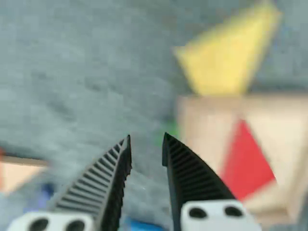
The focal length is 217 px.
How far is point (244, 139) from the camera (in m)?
0.181
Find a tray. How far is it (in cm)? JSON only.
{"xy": [207, 120], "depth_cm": 17.5}
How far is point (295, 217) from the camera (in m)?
0.216
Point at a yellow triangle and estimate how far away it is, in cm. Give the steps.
Location: (226, 57)
Opposite edges: (188, 81), (273, 34)
Size in the image = √((273 − 188)² + (81 − 34)²) = 97 px
Real size ≈ 7.0 cm
Distance = focal length × real size / size in the image = 217 × 7.0 / 97 = 15.7 cm
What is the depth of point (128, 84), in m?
0.162
